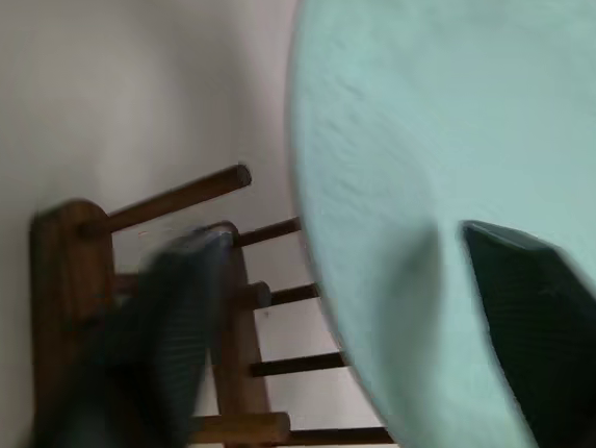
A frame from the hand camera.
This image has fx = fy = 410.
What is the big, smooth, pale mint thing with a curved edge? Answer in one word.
Plate
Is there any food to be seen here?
No, there's no food.
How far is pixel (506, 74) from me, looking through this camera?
Approx. 14.5 cm
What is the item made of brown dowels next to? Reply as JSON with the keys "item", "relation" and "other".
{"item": "wooden rack", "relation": "next to", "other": "pale green plate"}
